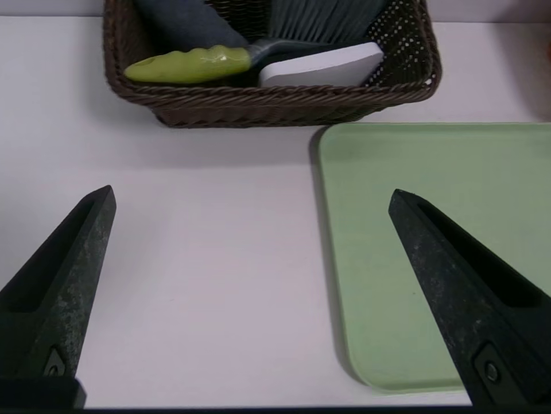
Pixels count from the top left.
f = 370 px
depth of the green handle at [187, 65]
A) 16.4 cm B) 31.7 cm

B

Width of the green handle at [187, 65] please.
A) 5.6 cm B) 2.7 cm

B

